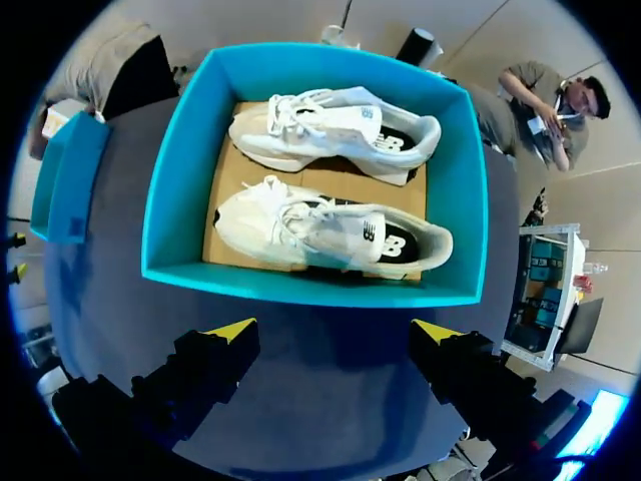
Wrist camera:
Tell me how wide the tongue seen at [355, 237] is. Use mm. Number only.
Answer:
43
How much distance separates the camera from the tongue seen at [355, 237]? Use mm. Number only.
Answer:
212
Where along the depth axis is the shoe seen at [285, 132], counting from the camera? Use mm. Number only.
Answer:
221
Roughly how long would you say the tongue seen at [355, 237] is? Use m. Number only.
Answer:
0.078
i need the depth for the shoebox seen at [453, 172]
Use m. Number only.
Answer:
0.258
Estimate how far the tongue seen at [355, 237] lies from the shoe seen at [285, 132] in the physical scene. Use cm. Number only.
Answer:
15.0
